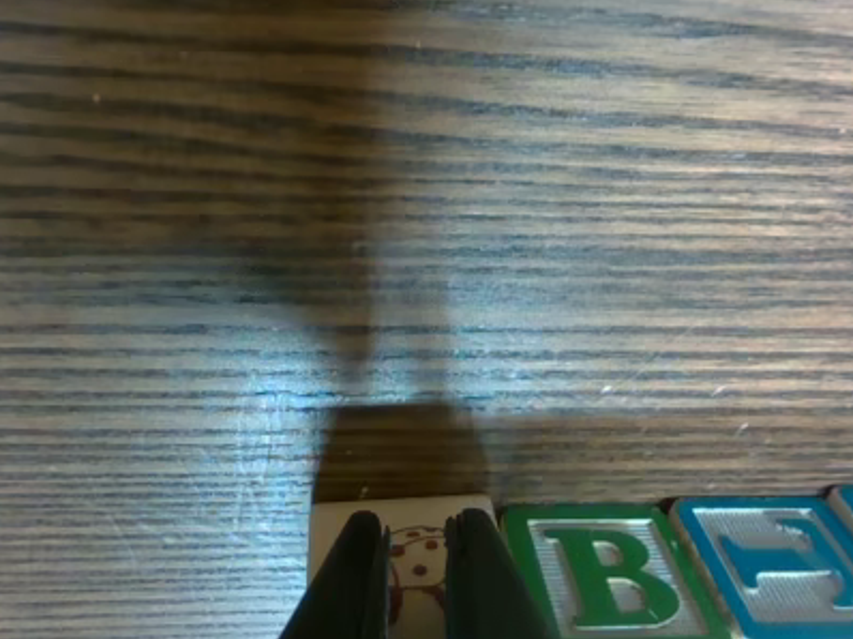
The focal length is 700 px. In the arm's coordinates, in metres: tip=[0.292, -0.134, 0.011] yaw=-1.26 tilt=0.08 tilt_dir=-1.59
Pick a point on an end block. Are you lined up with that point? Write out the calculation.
End block: pixel (410, 556)
Where the gripper would land: (392, 450)
Gap right in the picture ≈ 0.002 m
Gap up in the picture ≈ -0.007 m
Picture right, in the arm's axes = (cos(yaw), sin(yaw)) = (cos(-1.26), sin(-1.26)) = (0.306, -0.952)
Picture up, in the arm's axes = (-sin(yaw), cos(yaw)) = (0.952, 0.306)
Move = gap right × picture right + gap up × picture up = 0.002 × (0.306, -0.952) + (-0.007) × (0.952, 0.306) = (-0.006, -0.004) m
Target = tip + move = (0.292, -0.134) + (-0.006, -0.004) = (0.286, -0.138) m
Distance to move = √((-0.006)² + (-0.004)²) = 0.007 m
Lined up (within 0.02 m)? 0.007 < 0.02, so yes
